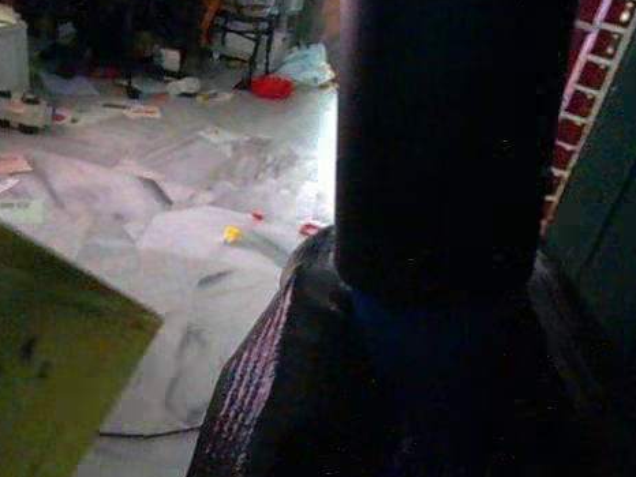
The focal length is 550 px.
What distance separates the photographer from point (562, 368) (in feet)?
0.190

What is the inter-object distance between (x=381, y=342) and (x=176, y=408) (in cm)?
105.0

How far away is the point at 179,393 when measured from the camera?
42.24 inches

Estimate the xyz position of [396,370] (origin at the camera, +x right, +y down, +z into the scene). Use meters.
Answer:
(0.009, 0.016, 0.066)

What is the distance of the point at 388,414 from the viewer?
0.070 metres

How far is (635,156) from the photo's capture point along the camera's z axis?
0.335 meters

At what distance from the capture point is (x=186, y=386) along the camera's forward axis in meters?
1.089

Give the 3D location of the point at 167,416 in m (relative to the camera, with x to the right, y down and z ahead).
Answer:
(-0.266, 0.316, 1.020)

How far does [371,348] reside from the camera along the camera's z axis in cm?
6.7

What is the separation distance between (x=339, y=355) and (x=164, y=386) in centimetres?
108.9

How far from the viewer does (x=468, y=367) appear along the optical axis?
0.212 feet

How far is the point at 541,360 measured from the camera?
0.060 m

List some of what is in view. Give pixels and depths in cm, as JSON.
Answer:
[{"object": "dustpan", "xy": [21, 363], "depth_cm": 53.5}]

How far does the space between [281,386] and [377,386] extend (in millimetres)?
15
